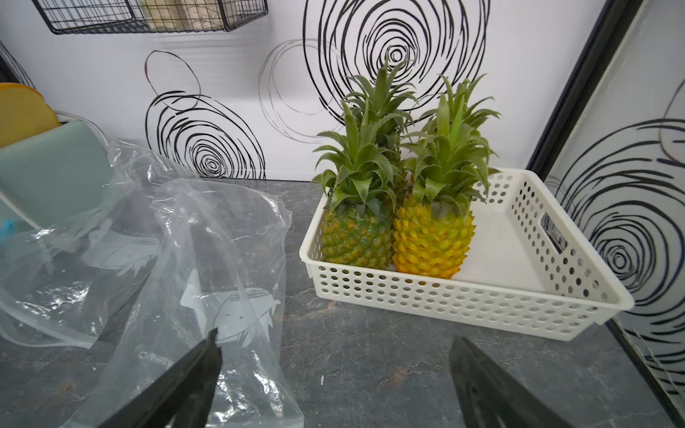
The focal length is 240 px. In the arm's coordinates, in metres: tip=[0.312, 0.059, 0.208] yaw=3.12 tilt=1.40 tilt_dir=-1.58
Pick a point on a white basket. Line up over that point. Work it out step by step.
White basket: at (572, 300)
Where the gripper would land: below the picture
Offset right in the picture ≈ 0.219 m
Offset up in the picture ≈ 0.095 m
Picture right, in the arm's axes = (cos(yaw), sin(yaw)) = (cos(3.12), sin(3.12)) = (-1.000, 0.022)
Picture up, in the arm's axes = (-sin(yaw), cos(yaw)) = (-0.022, -1.000)
Move = offset right × picture right + offset up × picture up = 0.219 × (-1.000, 0.022) + 0.095 × (-0.022, -1.000) = (-0.221, -0.090) m
Goal = tip + move = (0.312, 0.059) + (-0.221, -0.090) = (0.091, -0.031) m
Distance to move = √((-0.221)² + (-0.090)²) = 0.239 m
Already lined up (within 0.02 m)? 0.239 ≥ 0.02, so no
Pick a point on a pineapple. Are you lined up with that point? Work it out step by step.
Pineapple: at (358, 219)
Where the gripper would land: below the picture
Offset right in the picture ≈ 0.017 m
Offset up in the picture ≈ 0.166 m
Picture right, in the arm's axes = (cos(yaw), sin(yaw)) = (cos(3.12), sin(3.12)) = (-1.000, 0.022)
Picture up, in the arm's axes = (-sin(yaw), cos(yaw)) = (-0.022, -1.000)
Move = offset right × picture right + offset up × picture up = 0.017 × (-1.000, 0.022) + 0.166 × (-0.022, -1.000) = (-0.021, -0.166) m
Goal = tip + move = (0.312, 0.059) + (-0.021, -0.166) = (0.291, -0.107) m
Distance to move = √((-0.021)² + (-0.166)²) = 0.167 m
Lined up (within 0.02 m)? 0.167 ≥ 0.02, so no
